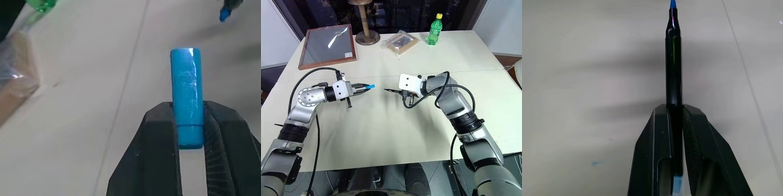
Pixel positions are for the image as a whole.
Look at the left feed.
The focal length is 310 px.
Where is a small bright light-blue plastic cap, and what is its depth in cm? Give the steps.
Position in the image: (187, 95)
Opposite edges: (185, 48), (190, 148)
Size in pixels = √((190 − 185)² + (148 − 48)²) = 100 px
True size ≈ 3.3 cm
Distance = focal length × true size ÷ size in pixels = 310 × 3.3 ÷ 100 = 10.2 cm
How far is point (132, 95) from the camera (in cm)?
28.4
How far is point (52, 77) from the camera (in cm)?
41.1
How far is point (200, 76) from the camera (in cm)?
10.0
